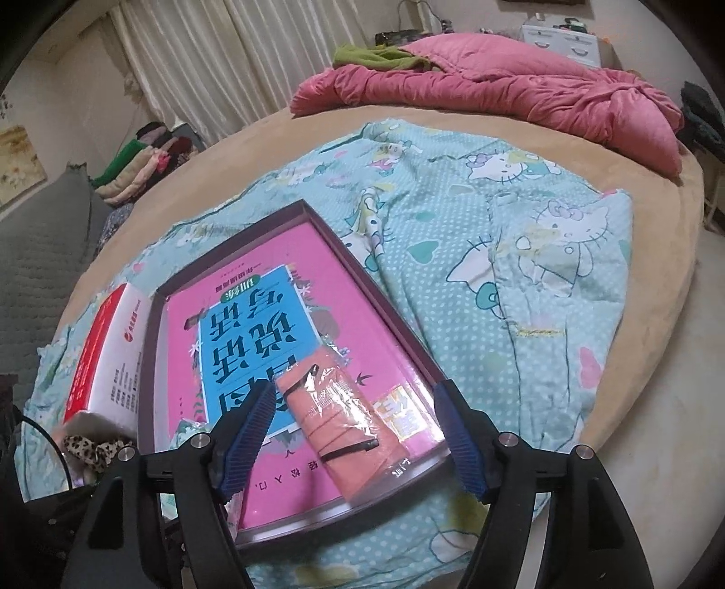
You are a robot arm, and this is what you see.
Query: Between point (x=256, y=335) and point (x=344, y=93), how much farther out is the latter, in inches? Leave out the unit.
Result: 19.1
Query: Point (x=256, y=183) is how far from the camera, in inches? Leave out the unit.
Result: 19.5
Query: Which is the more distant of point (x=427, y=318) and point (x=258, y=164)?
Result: point (x=258, y=164)
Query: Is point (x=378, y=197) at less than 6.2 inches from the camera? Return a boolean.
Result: false
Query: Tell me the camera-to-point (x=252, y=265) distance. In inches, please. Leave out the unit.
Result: 11.8
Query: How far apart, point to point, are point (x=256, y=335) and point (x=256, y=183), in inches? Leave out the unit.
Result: 15.8
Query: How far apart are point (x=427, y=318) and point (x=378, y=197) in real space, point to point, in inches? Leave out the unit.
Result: 6.7
